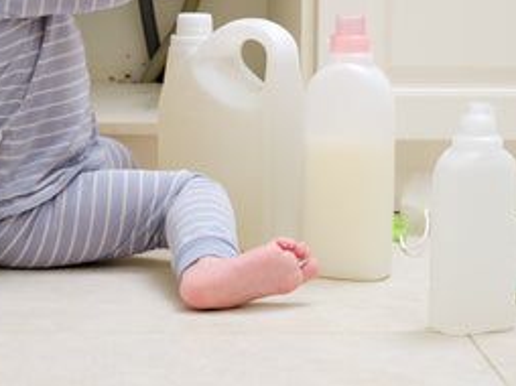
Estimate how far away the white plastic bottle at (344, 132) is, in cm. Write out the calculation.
Opposite edges: (349, 15), (349, 279)
True span: about 28.2 cm
Span in pixels = 279 - 15 = 264 px
Focal length: about 1210 px
Distance from the camera = focal length * true span / span in pixels = 1210 * 28.2 / 264 = 129.2 cm
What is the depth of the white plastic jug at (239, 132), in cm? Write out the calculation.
Opposite edges: (243, 18), (243, 249)
True span: about 26.7 cm
Span in pixels = 249 - 18 = 231 px
Distance from the camera = focal length * true span / span in pixels = 1210 * 26.7 / 231 = 139.9 cm
